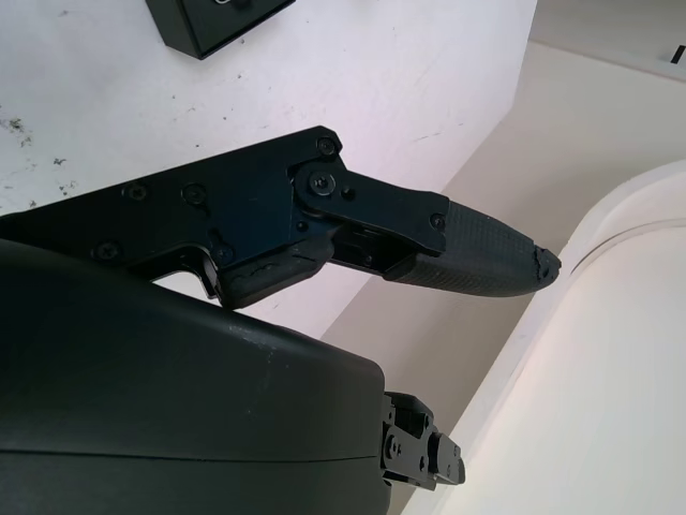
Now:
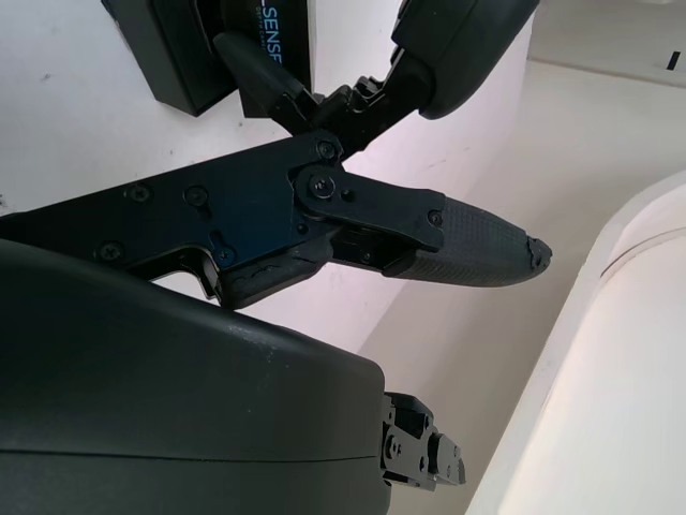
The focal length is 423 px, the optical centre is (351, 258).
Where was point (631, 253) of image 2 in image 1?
[613, 241]
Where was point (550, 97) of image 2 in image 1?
[552, 82]
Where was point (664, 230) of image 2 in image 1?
[646, 220]
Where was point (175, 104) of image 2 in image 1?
[181, 48]
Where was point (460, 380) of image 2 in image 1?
[438, 350]
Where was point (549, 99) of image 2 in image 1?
[550, 84]
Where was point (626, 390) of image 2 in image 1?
[592, 367]
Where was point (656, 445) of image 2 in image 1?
[613, 418]
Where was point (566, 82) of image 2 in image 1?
[569, 68]
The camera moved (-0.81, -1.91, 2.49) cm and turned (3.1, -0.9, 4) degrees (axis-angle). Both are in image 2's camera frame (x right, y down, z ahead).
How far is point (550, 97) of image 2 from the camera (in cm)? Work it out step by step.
Match in image 1: (552, 82)
Lens distortion: small
With the camera's turn undone = (552, 82) rotated by (-3.1, 0.9, -4) degrees = (544, 94)
Parallax in x = 544 - 550 = -6 px, too small to triangulate
Estimated depth ≈ 129.5 cm
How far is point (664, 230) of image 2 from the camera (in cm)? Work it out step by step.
Match in image 1: (646, 220)
Lens distortion: small
With the camera's turn undone = (646, 220) rotated by (-3.1, 0.9, -4) degrees = (652, 222)
Parallax in x = 652 - 664 = -12 px
Pixels from centre = 652 - 351 = 301 px
Depth = (focal length × move right - pixels from centre × move ahead) / parallax = (423 × (-0.81) - 301 × 2.49) / (-12) = (-342.63 - 749.49) / (-12) = -1092.12 / (-12) = 91.0 cm
